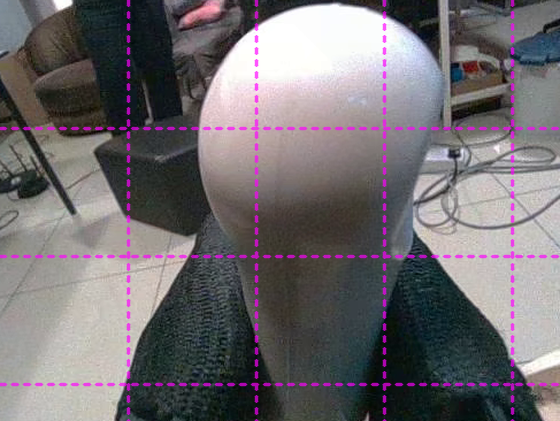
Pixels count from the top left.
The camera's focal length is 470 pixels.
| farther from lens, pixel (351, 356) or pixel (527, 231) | pixel (527, 231) |
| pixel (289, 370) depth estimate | 0.06 m |
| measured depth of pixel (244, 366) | 0.06 m |
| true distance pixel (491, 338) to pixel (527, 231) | 1.19 m |
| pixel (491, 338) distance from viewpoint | 0.07 m |
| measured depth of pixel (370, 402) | 0.08 m |
